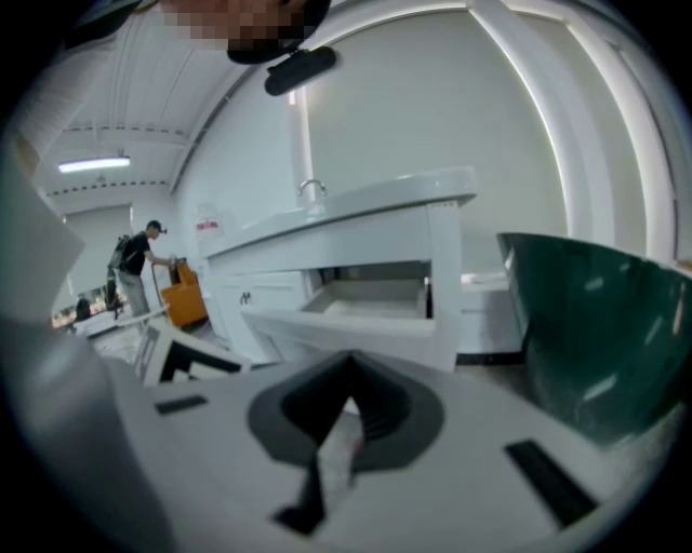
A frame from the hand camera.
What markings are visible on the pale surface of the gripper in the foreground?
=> The pale surface bears dark rectangular markings on its left and right sides.
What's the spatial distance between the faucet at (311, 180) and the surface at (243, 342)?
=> 83.8 cm.
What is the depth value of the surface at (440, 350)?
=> 28.0 cm.
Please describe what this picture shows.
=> A wide-angle view of a bright indoor space shows a white counter with cabinetry and an open drawer, a large dark green object to the right, and a person in dark upper clothing standing near an orange object in the background.
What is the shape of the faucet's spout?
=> The spout is curved in an arch.
